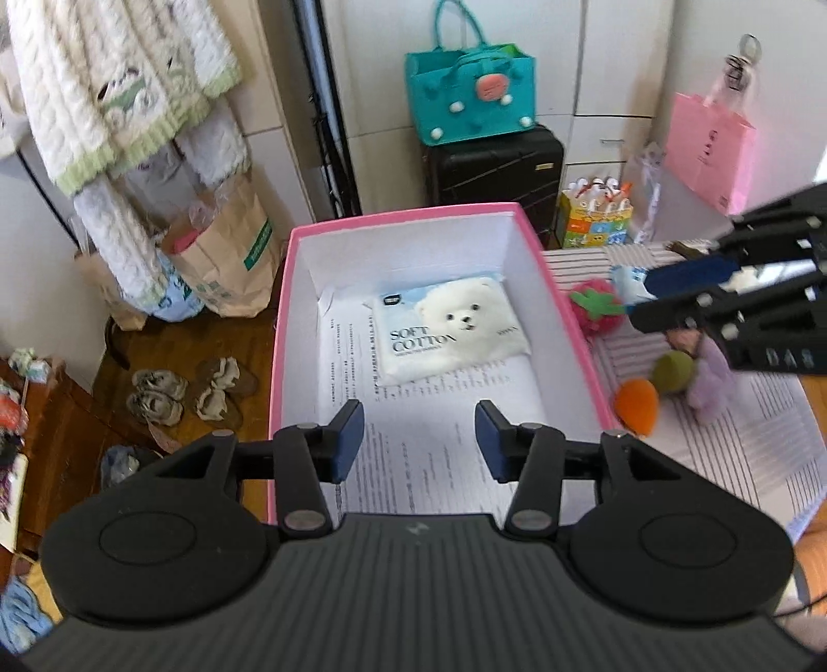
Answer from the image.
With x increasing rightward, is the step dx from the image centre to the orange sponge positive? yes
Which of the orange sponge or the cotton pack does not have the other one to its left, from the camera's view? the cotton pack
